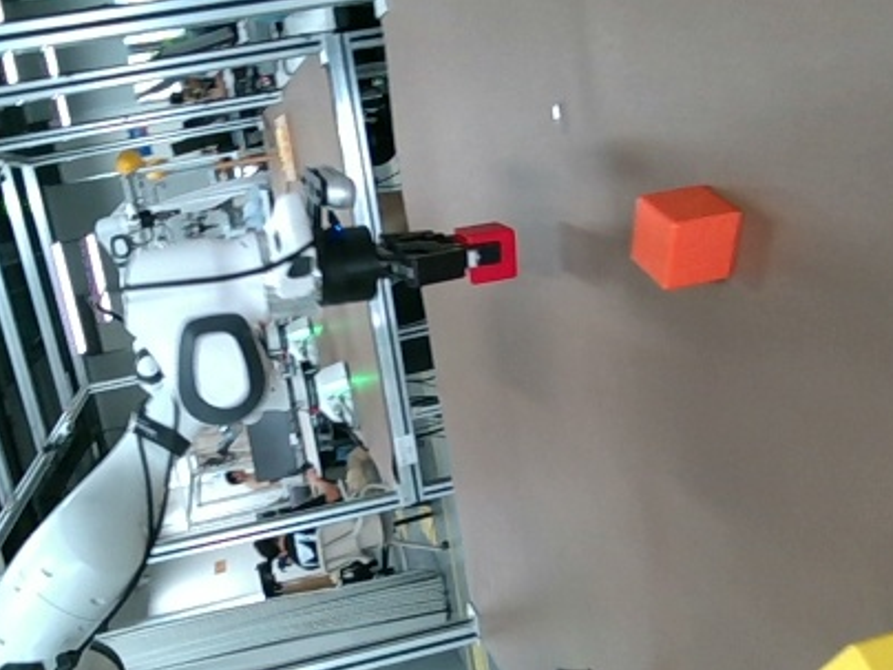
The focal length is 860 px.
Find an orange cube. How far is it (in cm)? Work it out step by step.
Location: (690, 226)
Endpoints: (635, 237), (737, 237)
Size in the image = 737 − 635 = 102 px
Actual size ≈ 6.4 cm
Distance = focal length × actual size ÷ size in the image = 860 × 6.4 ÷ 102 = 54.0 cm
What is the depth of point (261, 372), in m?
0.699
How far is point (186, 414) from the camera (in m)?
0.717
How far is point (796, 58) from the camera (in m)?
0.471
